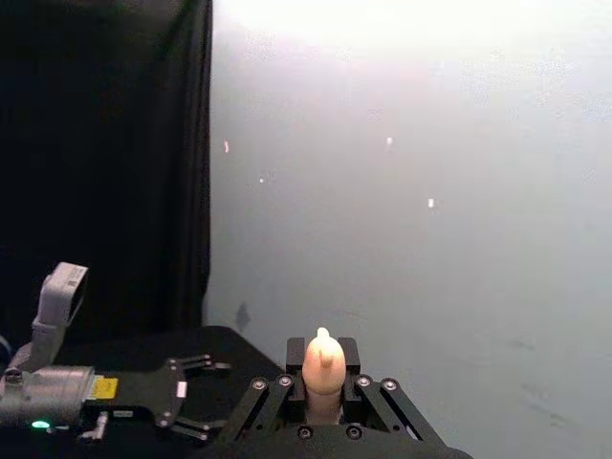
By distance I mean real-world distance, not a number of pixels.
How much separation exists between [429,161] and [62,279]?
0.42 meters

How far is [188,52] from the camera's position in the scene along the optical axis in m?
1.01

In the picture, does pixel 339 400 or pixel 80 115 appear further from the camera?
pixel 80 115

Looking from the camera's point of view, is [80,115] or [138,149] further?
[138,149]

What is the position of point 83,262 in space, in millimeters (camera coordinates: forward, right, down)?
(924, -544, 81)

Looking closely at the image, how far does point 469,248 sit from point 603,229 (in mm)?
130

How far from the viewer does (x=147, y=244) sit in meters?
1.01

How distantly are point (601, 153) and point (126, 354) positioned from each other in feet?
2.75

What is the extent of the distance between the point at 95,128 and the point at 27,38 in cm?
21.8

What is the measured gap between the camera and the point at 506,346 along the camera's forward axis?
40.8cm

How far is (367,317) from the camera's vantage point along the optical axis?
22.61 inches

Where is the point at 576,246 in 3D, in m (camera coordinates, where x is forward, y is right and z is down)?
(0.356, 0.260, 0.016)

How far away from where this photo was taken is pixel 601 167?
13.38 inches

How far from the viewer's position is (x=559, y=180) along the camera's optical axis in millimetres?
366

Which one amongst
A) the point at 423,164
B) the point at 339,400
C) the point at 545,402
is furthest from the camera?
the point at 423,164

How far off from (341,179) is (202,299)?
2.123 feet

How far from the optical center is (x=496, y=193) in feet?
1.37

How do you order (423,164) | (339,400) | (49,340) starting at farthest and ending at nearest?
(423,164) > (49,340) > (339,400)

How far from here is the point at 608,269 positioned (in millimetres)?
336

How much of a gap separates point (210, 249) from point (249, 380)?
439mm

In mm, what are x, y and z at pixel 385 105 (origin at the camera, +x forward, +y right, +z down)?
(541, 118, -179)

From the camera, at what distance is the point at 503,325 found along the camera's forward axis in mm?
411

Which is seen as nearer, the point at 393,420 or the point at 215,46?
the point at 393,420
